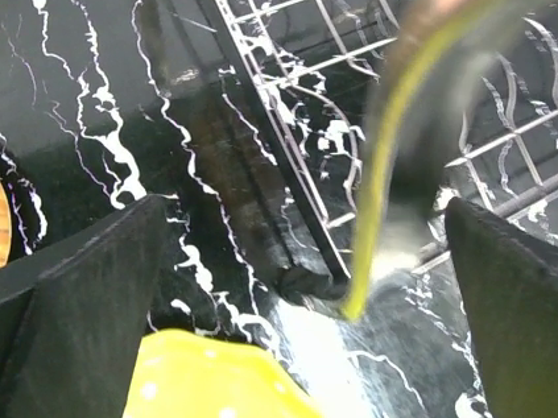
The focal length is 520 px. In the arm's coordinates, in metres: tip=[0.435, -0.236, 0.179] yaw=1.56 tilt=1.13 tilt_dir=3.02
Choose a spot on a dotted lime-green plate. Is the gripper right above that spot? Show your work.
Dotted lime-green plate: pixel (206, 397)
Going straight down, the gripper lands at: (309, 212)
Gap right in the picture ≈ -0.018 m
Gap up in the picture ≈ -0.081 m
Picture right, in the arm's axes = (cos(yaw), sin(yaw)) = (cos(1.56), sin(1.56)) = (0.011, 1.000)
Picture up, in the arm's axes = (-sin(yaw), cos(yaw)) = (-1.000, 0.011)
Move = gap right × picture right + gap up × picture up = -0.018 × (0.011, 1.000) + (-0.081) × (-1.000, 0.011) = (0.081, -0.019) m
New position = tip + move = (0.435, -0.236) + (0.081, -0.019) = (0.516, -0.255) m
Length of the move = √(0.081² + (-0.019)²) = 0.083 m
Lined up (within 0.02 m)? 0.083 ≥ 0.02, so no
